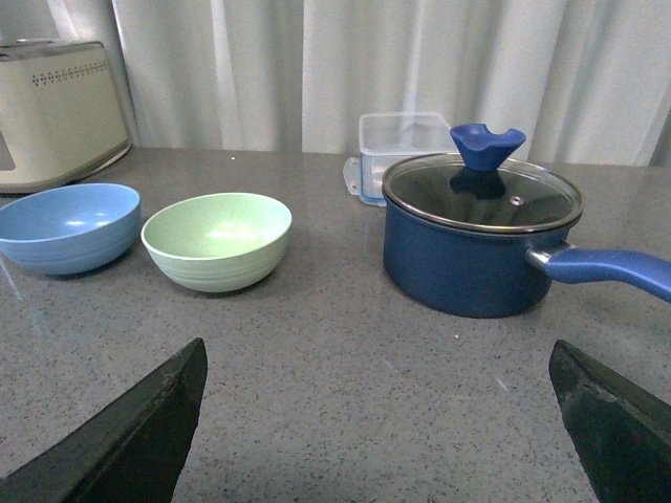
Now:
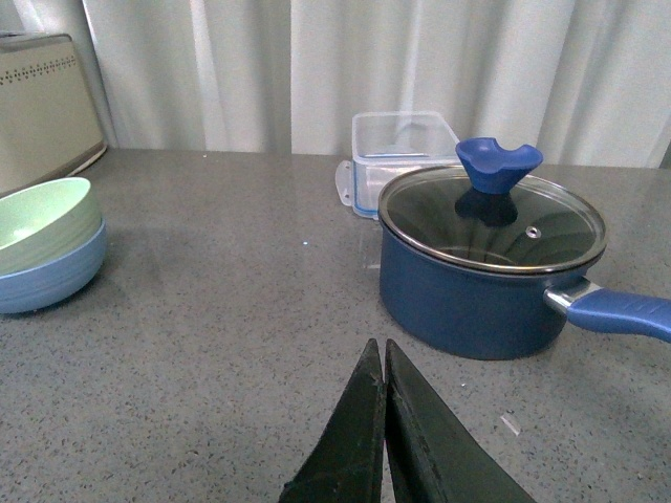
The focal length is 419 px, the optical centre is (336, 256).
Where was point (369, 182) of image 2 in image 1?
[374, 171]
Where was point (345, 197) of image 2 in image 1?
[352, 187]
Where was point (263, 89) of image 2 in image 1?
[276, 92]
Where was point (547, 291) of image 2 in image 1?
[529, 250]
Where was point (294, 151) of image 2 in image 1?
[304, 150]
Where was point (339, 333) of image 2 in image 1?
[347, 296]
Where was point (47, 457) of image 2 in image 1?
[97, 385]
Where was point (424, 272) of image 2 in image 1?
[421, 236]
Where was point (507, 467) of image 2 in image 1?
[493, 397]
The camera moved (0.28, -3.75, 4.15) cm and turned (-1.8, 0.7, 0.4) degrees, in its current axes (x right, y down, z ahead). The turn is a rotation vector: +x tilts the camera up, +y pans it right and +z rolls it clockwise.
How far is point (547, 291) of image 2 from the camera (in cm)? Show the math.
Same point in image 1: (529, 250)
Lens distortion: small
Without the rotation = (529, 250) rotated by (1.8, -0.7, -0.4) degrees = (523, 236)
Shift in y = 236 - 291 = -55 px
Pixels from centre = 236 - 256 = -20 px
Depth = (focal length * move down - pixels from centre * move ahead) / shift = (419 * (-3.75) - (-20) * 4.15) / (-55) = (-1571.25 - (-83)) / (-55) = -1488.25 / (-55) = 27.1 cm
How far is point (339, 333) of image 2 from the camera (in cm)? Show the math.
Same point in image 1: (347, 296)
Lens distortion: small
Without the rotation = (347, 296) rotated by (1.8, -0.7, -0.4) degrees = (342, 283)
Shift in y = 283 - 333 = -50 px
Pixels from centre = 283 - 256 = 27 px
Depth = (focal length * move down - pixels from centre * move ahead) / shift = (419 * (-3.75) - 27 * 4.15) / (-50) = (-1571.25 - 112.05) / (-50) = -1683.3 / (-50) = 33.7 cm
